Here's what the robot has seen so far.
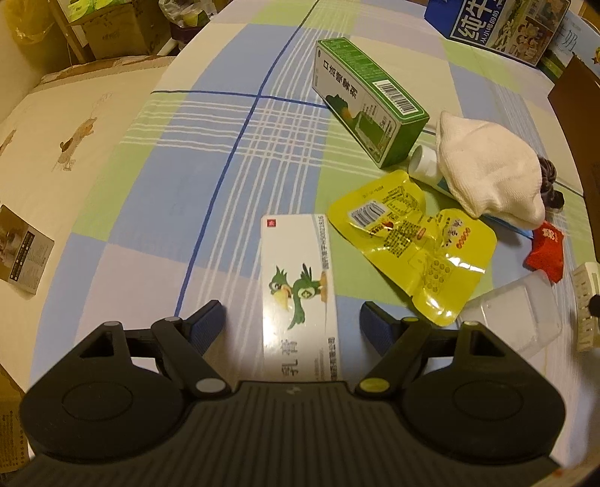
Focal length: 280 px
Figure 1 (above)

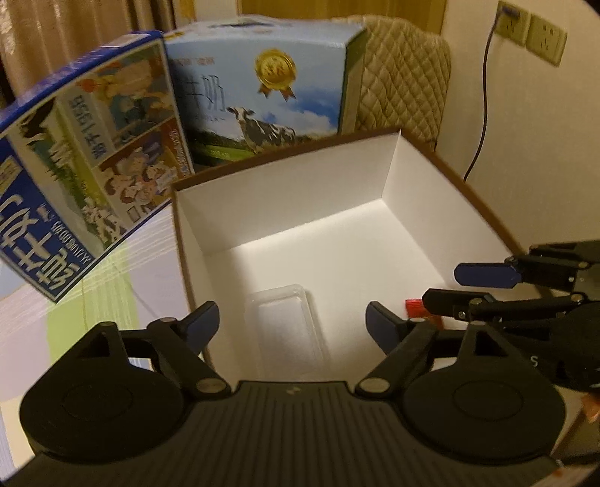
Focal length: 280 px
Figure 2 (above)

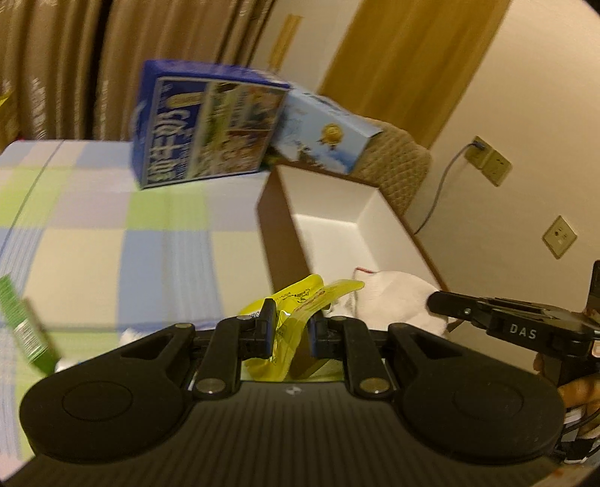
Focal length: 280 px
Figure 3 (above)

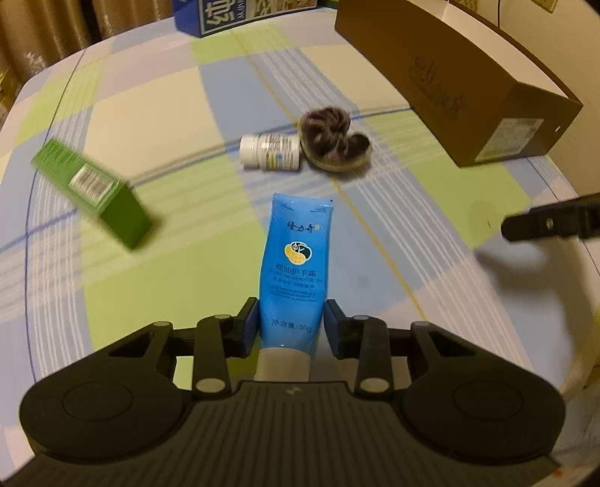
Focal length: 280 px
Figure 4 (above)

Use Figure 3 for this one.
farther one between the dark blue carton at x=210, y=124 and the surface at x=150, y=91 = The dark blue carton at x=210, y=124.
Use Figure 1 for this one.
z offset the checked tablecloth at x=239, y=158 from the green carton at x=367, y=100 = 0.029 metres.
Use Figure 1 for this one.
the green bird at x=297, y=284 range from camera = 0.170 metres.
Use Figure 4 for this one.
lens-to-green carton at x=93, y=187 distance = 0.143 metres.
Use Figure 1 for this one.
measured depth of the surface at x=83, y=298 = 0.161 metres.
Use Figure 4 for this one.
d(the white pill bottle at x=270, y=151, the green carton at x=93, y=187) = 0.133 metres.
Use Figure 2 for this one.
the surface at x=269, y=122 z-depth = 0.312 metres.
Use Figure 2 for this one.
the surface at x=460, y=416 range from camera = 0.043 metres.
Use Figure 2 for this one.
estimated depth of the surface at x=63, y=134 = 0.189 metres.
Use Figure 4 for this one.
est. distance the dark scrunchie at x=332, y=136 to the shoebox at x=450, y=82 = 0.151 metres.
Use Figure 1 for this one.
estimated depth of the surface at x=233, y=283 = 0.173 metres.
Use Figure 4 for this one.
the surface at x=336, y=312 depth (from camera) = 0.124 metres.
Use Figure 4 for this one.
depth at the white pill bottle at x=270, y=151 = 0.211 metres.
